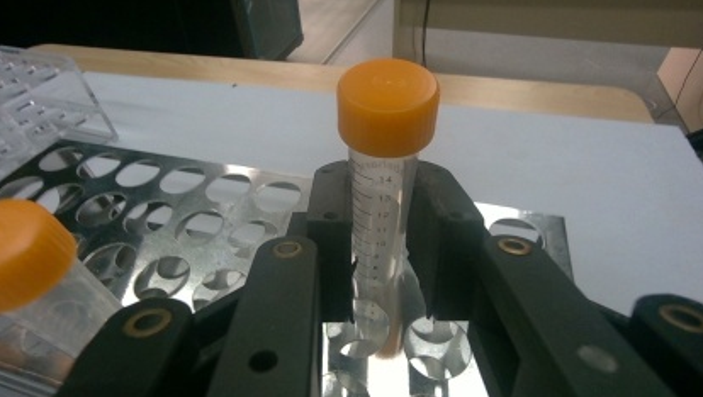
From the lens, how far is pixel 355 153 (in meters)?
0.070

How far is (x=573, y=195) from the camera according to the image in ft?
0.799

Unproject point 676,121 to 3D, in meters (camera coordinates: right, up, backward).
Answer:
(1.270, 0.302, -1.424)

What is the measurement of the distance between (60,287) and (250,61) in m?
0.443

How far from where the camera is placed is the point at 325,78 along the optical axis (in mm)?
427

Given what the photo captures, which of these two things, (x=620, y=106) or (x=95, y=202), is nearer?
(x=95, y=202)

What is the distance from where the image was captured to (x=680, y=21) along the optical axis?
1.112 meters

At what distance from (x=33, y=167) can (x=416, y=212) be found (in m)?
0.191

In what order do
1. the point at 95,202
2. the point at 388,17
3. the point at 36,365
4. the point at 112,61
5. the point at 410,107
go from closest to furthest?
the point at 410,107 < the point at 36,365 < the point at 95,202 < the point at 112,61 < the point at 388,17

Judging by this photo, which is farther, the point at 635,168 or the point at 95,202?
the point at 635,168

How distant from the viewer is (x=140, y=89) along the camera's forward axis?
0.386 m

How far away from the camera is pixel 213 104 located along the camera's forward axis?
35.5cm

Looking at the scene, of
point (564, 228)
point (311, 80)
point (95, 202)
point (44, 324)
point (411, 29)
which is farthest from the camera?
point (411, 29)

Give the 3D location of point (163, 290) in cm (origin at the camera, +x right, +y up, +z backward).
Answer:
(-6.2, -3.1, -12.2)

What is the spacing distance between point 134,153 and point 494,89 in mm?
343

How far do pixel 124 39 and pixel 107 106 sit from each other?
0.999 meters

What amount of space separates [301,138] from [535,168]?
0.598ft

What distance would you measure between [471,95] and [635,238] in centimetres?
21.3

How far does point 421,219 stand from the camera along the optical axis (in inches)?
3.34

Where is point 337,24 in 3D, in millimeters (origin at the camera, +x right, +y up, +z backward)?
(-92, 1127, -2377)

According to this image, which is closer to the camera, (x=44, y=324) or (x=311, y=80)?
(x=44, y=324)

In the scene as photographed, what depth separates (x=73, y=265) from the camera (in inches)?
3.18

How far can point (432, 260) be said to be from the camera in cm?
7.9
